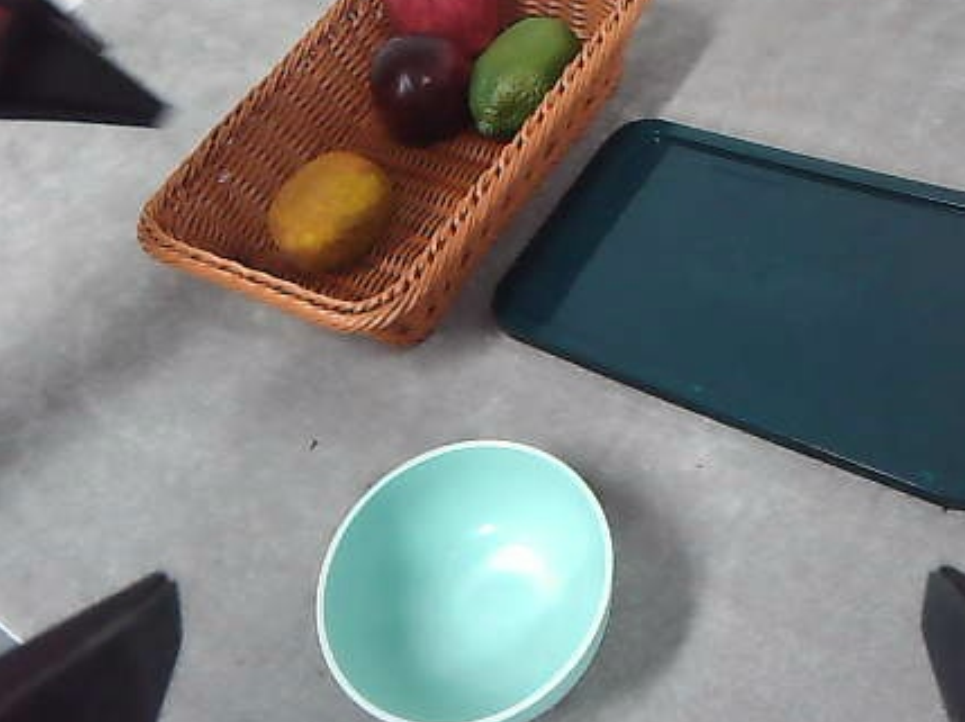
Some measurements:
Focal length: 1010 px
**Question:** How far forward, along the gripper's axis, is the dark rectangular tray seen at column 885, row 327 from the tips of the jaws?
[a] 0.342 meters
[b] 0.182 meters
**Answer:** a

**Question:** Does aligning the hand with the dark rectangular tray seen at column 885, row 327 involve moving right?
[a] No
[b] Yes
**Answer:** b

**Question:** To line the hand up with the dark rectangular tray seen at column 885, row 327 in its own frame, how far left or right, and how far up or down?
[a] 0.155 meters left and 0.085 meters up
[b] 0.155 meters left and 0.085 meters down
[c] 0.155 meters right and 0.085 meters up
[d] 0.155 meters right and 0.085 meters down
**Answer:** d

